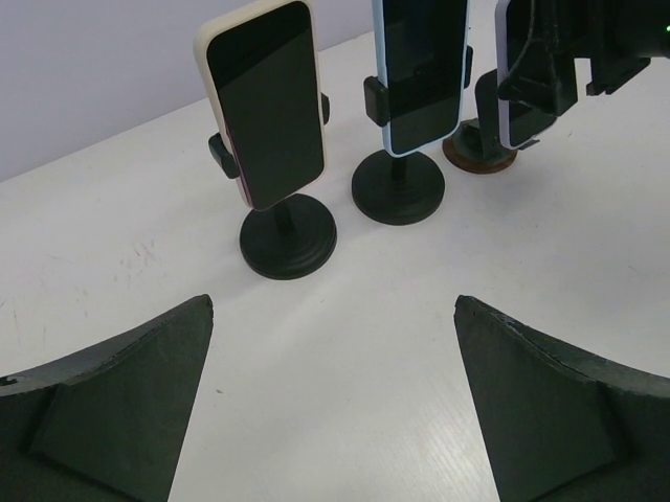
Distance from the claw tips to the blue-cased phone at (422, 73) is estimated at 10 inches.
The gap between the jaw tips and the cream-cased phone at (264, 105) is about 7 inches.
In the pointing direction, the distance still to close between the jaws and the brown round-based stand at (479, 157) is 13 inches.
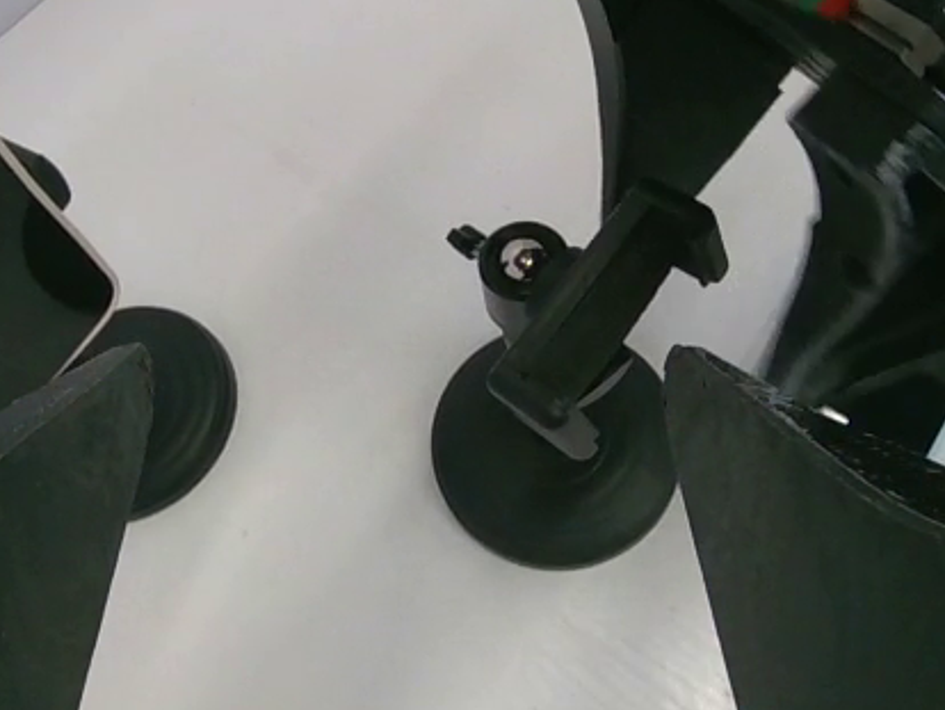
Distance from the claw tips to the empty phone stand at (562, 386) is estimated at 4 inches.
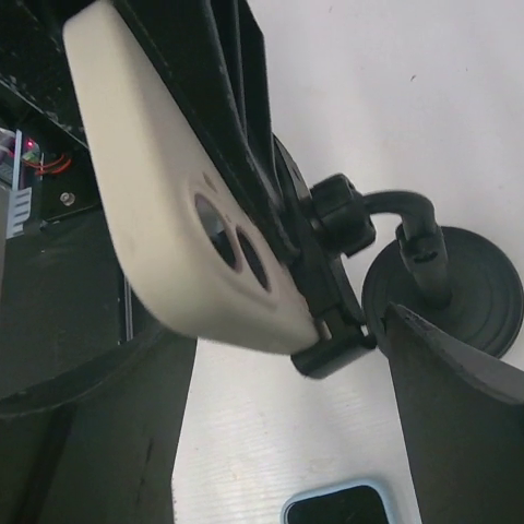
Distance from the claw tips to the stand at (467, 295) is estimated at 8 inches.
